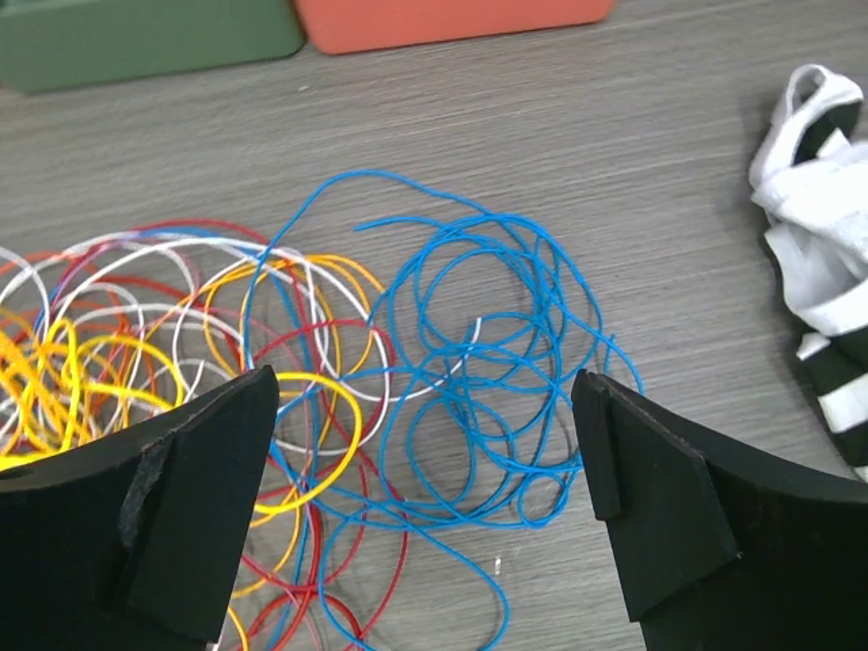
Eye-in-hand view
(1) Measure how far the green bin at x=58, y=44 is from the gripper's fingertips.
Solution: About 28.3 centimetres
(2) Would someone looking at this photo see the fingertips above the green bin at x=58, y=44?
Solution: No
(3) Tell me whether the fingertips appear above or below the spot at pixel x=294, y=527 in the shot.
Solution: Above
